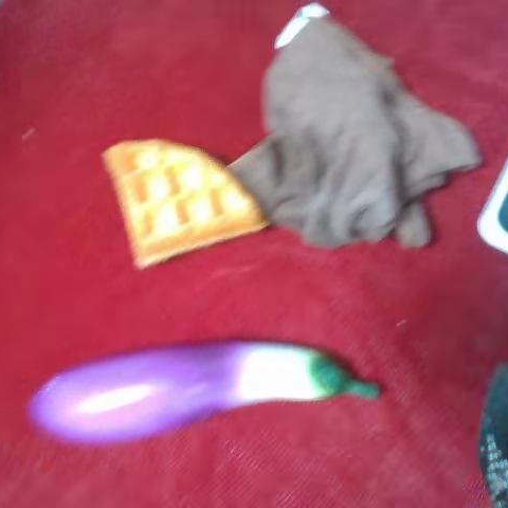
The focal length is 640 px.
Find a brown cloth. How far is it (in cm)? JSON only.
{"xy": [362, 179], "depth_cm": 37.7}
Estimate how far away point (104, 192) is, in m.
0.461
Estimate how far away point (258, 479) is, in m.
0.358
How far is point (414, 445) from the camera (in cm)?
35.0
